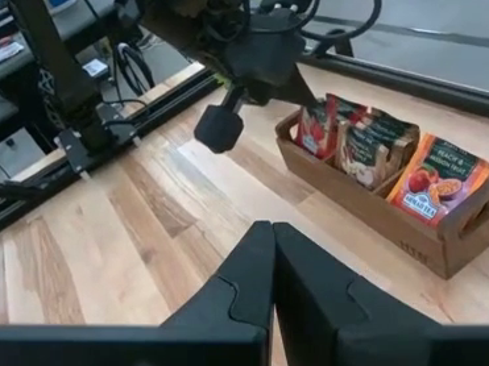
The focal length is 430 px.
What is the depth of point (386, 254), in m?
0.40
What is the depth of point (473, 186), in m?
0.34
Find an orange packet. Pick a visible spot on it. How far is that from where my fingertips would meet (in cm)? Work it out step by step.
Where the fingertips would meet: pixel (272, 236), depth ≈ 10.9 cm
Orange packet: pixel (447, 173), depth ≈ 35.6 cm
Ahead = object depth - fingertip depth = 35.6 - 10.9 = 24.7 cm
Right of the fingertips ≈ 17.0 cm
Down from the fingertips ≈ -1.1 cm
Total distance = √(ahead² + right² + down²) = √(24.7² + 17.0² + (-1.1)²) = 30.0 cm
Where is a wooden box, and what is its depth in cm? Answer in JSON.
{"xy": [447, 246], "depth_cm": 33.6}
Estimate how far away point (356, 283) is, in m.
0.07
